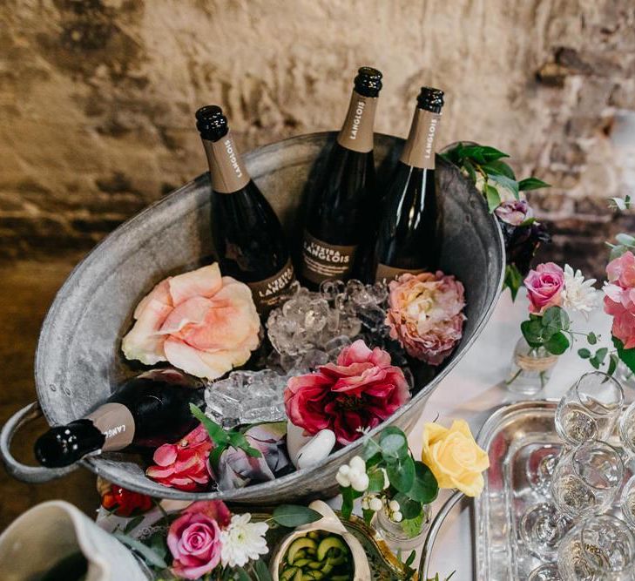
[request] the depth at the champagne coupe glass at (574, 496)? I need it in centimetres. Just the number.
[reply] 92.5
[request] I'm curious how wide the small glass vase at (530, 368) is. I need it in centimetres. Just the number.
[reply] 5.7
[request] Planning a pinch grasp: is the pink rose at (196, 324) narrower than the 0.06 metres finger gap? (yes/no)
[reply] no
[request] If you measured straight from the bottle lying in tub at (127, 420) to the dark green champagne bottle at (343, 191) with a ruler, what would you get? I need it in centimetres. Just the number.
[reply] 35.2
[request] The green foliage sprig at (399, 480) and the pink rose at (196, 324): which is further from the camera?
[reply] pink rose
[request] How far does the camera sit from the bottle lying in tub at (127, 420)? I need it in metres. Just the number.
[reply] 0.887
